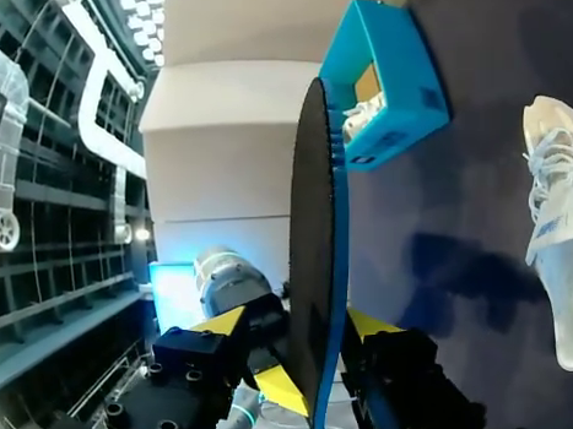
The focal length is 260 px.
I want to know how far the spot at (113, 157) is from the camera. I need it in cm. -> about 564.5 centimeters
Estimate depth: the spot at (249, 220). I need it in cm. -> about 189.1 centimeters
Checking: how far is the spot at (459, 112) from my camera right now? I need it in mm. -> about 348 millimeters
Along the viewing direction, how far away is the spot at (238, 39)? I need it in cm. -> about 175.2 centimeters
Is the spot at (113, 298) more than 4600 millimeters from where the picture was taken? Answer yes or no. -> yes
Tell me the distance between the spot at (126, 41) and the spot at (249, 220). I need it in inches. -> about 270.5 inches
